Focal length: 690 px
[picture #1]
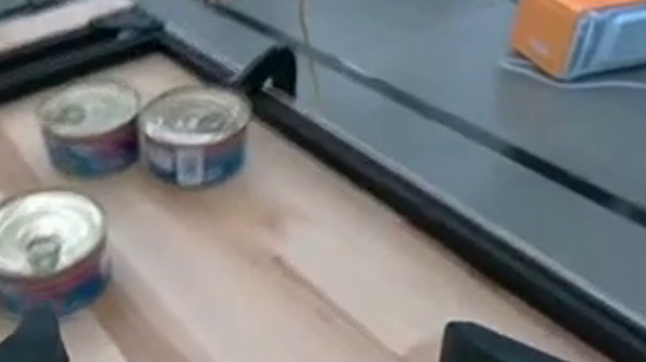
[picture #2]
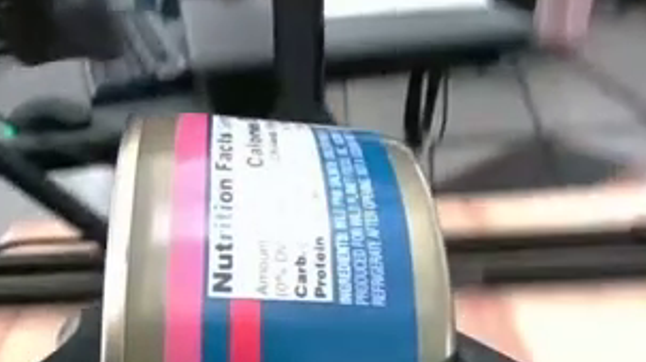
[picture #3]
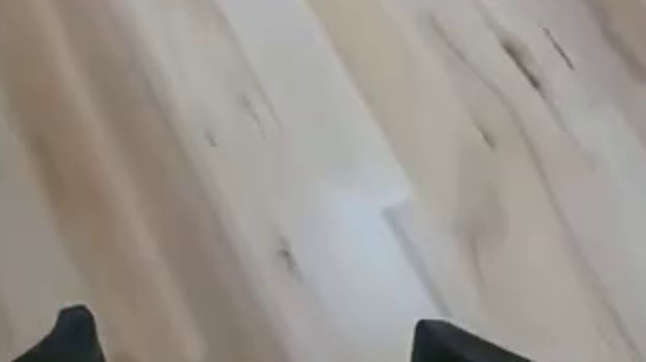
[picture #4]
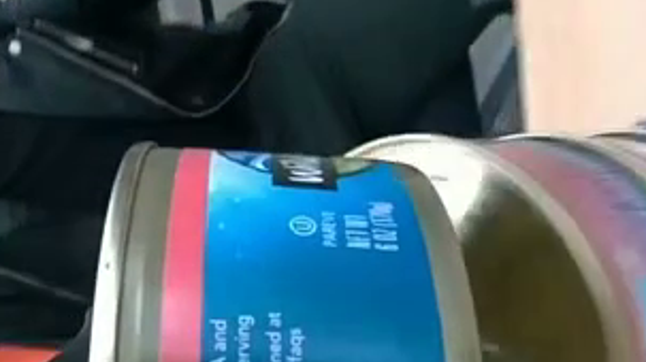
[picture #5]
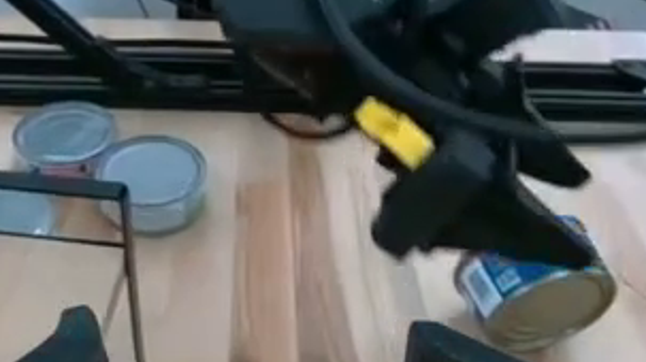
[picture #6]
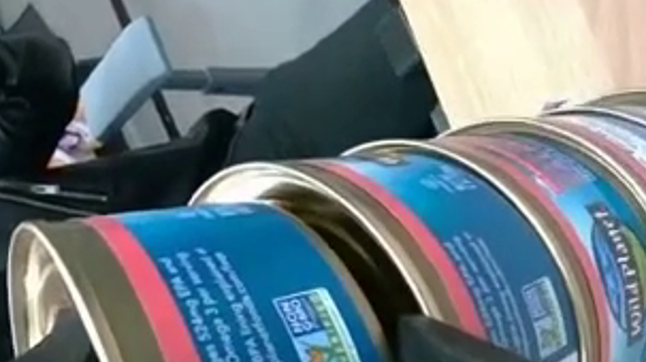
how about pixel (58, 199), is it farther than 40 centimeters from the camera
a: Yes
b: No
a: Yes
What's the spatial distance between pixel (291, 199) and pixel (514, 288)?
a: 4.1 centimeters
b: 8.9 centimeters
a: 4.1 centimeters
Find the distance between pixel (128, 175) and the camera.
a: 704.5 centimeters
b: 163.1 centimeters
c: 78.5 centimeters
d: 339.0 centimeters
c: 78.5 centimeters
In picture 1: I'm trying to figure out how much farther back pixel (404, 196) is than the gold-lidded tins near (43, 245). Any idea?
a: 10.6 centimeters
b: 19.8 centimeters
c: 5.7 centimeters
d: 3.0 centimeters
a: 10.6 centimeters
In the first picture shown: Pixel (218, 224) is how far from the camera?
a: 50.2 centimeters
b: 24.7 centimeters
a: 50.2 centimeters
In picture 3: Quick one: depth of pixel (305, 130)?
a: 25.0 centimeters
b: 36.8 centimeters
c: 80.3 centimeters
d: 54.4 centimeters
b: 36.8 centimeters
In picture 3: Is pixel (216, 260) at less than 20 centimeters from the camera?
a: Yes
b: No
b: No
